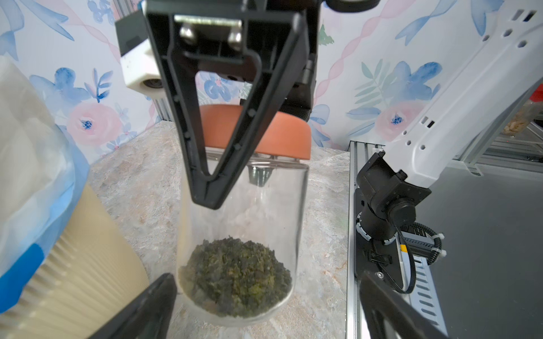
<question>On which side, left or right, of the fingers is the tall cream ribbed bin at column 68, row 313?</question>
<answer>Left!</answer>
<question>How much reach is still needed along the approach axis to get level with the tall cream ribbed bin at column 68, row 313 in cm?</question>
<answer>Still 1.6 cm.</answer>
<question>Is moving up or moving down in the wrist cam view what aims the gripper at the tall cream ribbed bin at column 68, row 313?</question>
<answer>Go down to aim at the tall cream ribbed bin at column 68, row 313.</answer>
